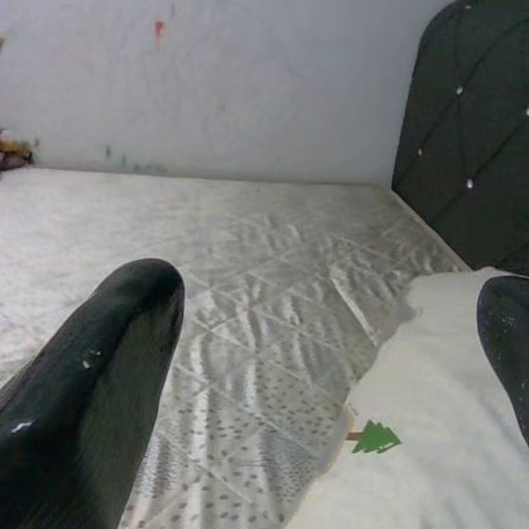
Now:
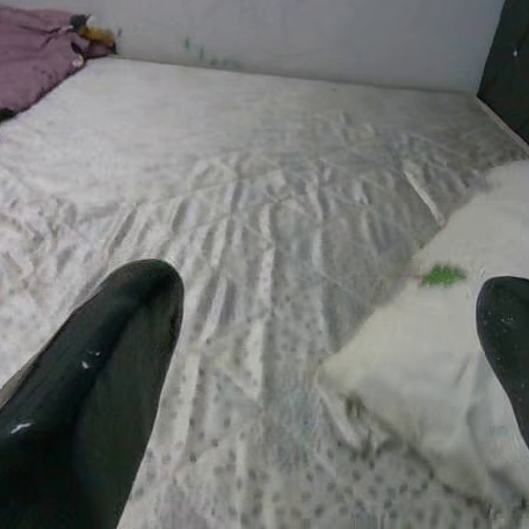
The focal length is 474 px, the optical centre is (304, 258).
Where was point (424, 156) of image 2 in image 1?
[348, 259]
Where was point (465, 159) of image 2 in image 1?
[387, 259]
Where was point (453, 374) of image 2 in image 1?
out of view
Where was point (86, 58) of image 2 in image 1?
[0, 171]
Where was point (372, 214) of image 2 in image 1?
[304, 335]
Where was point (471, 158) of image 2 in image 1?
[392, 258]
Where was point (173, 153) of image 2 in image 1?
[96, 281]
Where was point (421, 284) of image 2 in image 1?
[356, 449]
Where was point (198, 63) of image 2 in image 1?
[121, 169]
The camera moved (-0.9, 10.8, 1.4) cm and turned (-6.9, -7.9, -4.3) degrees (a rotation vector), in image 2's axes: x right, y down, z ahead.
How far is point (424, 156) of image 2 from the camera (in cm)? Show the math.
Same point in image 1: (348, 259)
Lens distortion: small
Corrected for the turn = (348, 259) rotated by (6.9, 7.9, 4.3) degrees = (418, 207)
Parallax in y = 207 - 156 = 51 px
Pixels from centre = 207 - 258 = -51 px
Depth = (focal length * move down - pixels from centre * move ahead) / parallax = (474 * 10.8 - (-51) * 1.4) / 51 = (5119.2 - (-71.4)) / 51 = 5190.6 / 51 = 101.8 cm
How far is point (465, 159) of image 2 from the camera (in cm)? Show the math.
Same point in image 1: (387, 259)
Lens distortion: small
Corrected for the turn = (387, 259) rotated by (6.9, 7.9, 4.3) degrees = (459, 210)
Parallax in y = 210 - 159 = 51 px
Pixels from centre = 210 - 258 = -48 px
Depth = (focal length * move down - pixels from centre * move ahead) / parallax = (474 * 10.8 - (-48) * 1.4) / 51 = (5119.2 - (-67.2)) / 51 = 5186.4 / 51 = 101.7 cm
